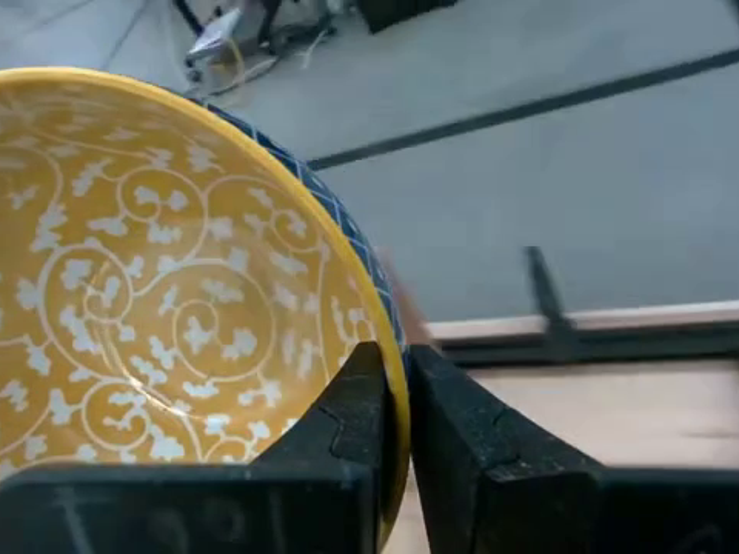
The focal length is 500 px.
Depth reading at the spot at pixel 102,162? Roughly is fine. Spell it out. -> one hundred seventeen millimetres
Work out how far the yellow bowl located at 114,277 is from the camera's viewpoint. Roughly is fine. Spell it out. It may not be in the frame, in which case answer 'can't see it'. -> one hundred forty-one millimetres
